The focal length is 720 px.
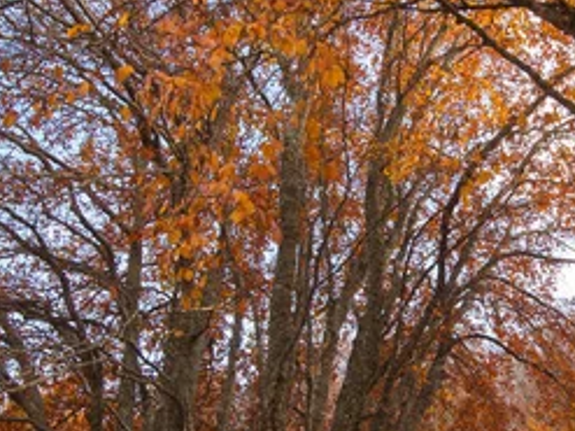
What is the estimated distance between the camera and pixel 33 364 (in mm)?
5450

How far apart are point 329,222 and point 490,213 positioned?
91.0 inches

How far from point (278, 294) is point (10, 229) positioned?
9.84 feet

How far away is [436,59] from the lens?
417 inches

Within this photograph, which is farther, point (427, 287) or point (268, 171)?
point (427, 287)

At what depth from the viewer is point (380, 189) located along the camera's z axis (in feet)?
35.3

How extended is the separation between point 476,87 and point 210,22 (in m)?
6.14

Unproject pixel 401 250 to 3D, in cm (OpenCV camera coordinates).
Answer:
(175, 53, 1077)

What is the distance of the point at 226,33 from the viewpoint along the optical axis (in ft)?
11.2

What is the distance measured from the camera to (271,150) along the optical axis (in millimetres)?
3320

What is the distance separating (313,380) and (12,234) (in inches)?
166

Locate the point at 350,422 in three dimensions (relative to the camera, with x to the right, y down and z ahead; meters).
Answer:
(0.86, 2.79, 9.52)

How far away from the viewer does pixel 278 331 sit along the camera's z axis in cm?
881

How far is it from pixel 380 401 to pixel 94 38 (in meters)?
6.91

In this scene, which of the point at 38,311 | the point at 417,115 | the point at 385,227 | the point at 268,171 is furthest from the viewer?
the point at 385,227

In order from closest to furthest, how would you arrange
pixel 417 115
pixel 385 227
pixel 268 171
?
1. pixel 268 171
2. pixel 417 115
3. pixel 385 227

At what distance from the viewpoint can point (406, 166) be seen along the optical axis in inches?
265

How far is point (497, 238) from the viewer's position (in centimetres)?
1127

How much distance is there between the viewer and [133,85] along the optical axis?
6.37 meters

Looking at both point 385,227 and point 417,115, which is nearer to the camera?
point 417,115

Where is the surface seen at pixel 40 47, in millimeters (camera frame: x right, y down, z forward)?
(-1821, -1252, 6005)

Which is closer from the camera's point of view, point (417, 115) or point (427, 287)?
point (417, 115)

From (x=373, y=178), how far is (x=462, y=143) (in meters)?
1.55
